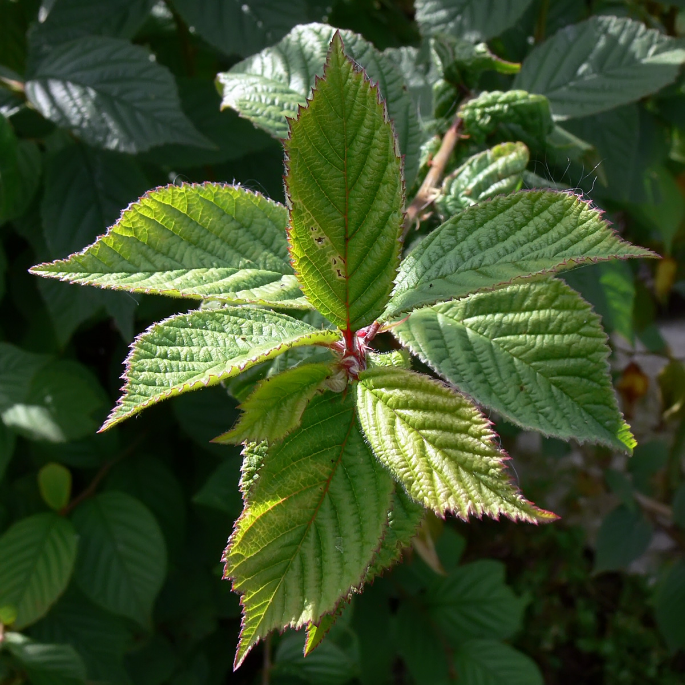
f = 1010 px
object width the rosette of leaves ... 13 centimeters
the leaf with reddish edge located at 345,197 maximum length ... 7 centimeters
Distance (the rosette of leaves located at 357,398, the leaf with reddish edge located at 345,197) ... 5 centimeters
